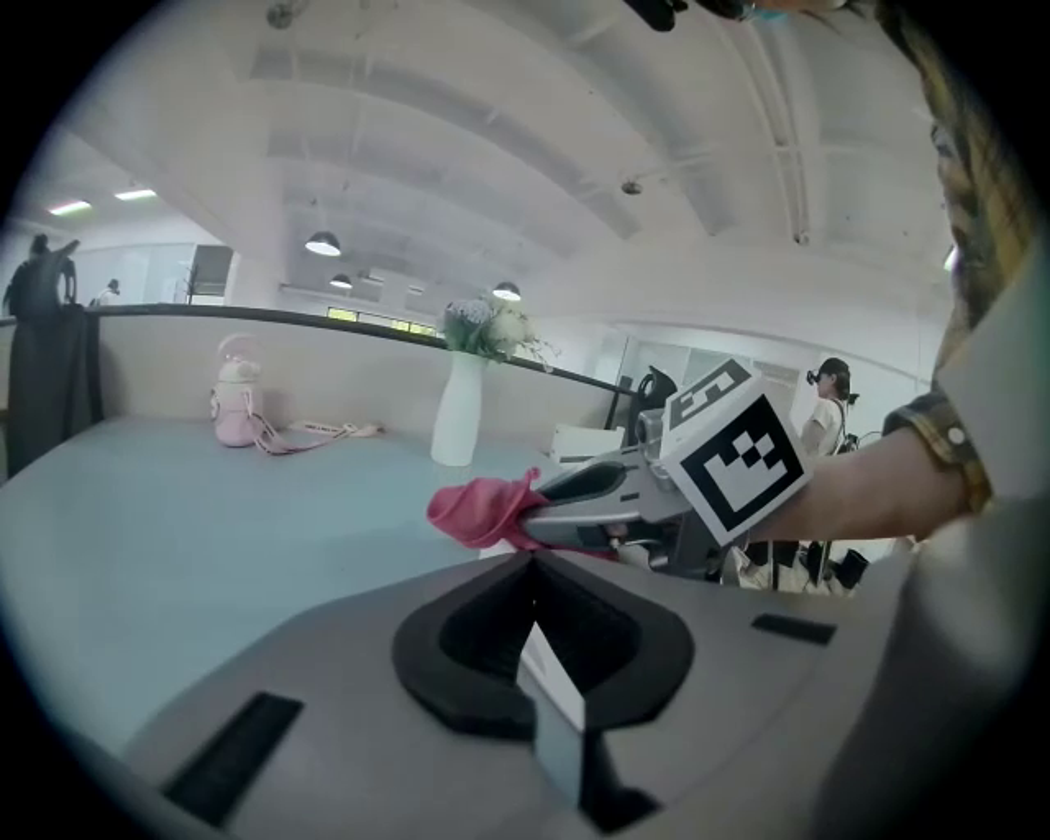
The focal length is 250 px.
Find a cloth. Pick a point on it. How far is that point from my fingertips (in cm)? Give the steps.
Where the fingertips would meet: pixel (543, 537), depth ~ 11.0 cm
Cloth: pixel (481, 511), depth ~ 16.7 cm
Forward = object depth - fingertip depth = 16.7 - 11.0 = 5.7 cm
Right of the fingertips ~ -4.0 cm
Down from the fingertips ~ 0.8 cm
Total distance = sqrt(forward**2 + right**2 + down**2) = sqrt(5.7**2 + (-4.0)**2 + 0.8**2) = 7.0 cm
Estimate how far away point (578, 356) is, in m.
4.434
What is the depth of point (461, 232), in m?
3.435
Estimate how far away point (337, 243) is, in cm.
234.9
